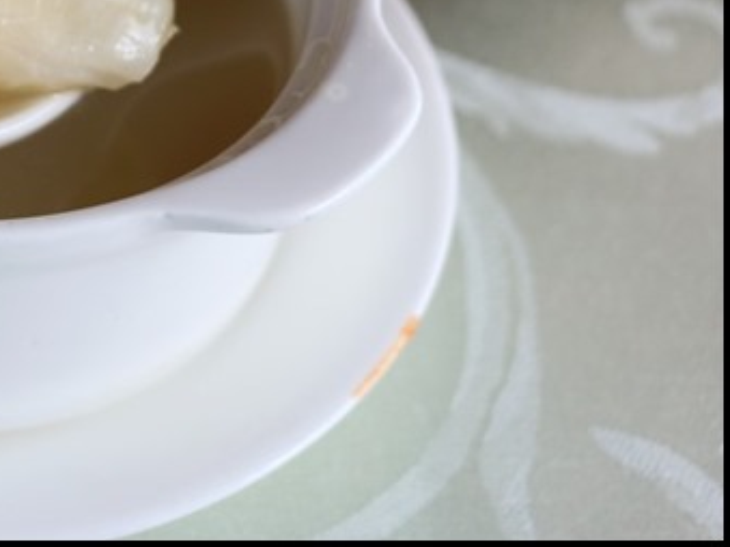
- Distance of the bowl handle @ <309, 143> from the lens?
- 12.9 inches
